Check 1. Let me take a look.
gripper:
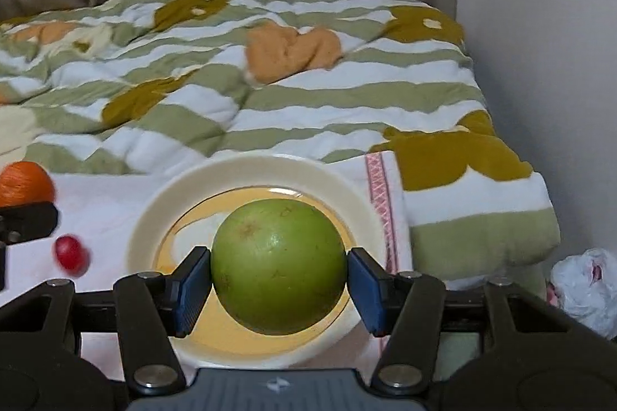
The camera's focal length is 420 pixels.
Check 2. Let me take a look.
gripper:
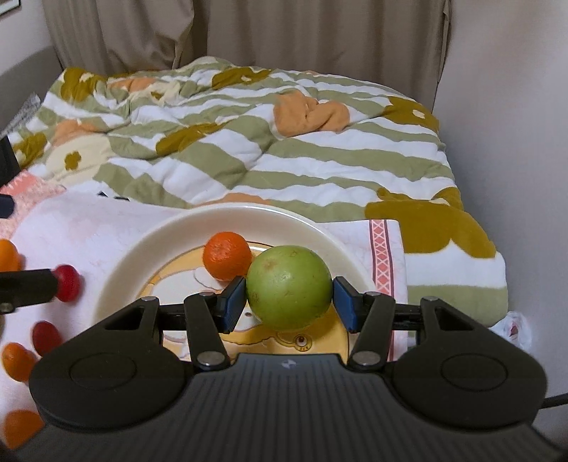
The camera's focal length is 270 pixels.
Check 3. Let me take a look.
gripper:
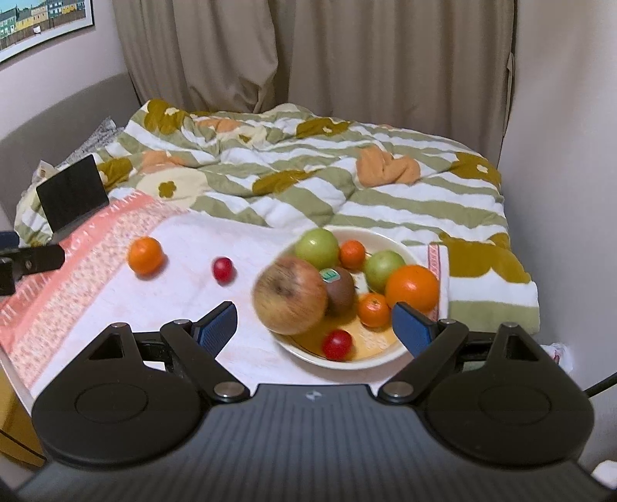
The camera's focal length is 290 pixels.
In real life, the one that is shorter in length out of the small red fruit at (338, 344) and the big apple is the small red fruit.
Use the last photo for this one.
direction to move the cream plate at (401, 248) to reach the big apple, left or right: left
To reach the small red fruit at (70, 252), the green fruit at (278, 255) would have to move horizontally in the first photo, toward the left.
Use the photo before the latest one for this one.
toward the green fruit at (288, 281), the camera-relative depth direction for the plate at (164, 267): closer
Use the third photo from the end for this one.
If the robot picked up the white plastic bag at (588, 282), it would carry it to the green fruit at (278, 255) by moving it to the left in the frame.
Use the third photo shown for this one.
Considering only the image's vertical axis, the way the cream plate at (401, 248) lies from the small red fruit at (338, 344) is up.
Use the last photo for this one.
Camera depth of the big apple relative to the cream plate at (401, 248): closer.
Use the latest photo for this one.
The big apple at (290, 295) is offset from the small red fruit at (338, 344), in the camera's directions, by 45 millimeters to the left, 54 millimeters up and 20 millimeters back.
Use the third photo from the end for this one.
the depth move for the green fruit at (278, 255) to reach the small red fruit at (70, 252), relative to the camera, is farther
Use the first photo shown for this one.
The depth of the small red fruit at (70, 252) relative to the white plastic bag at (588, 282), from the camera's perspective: closer.
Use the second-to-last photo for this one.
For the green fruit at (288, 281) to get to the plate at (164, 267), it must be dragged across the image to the left.
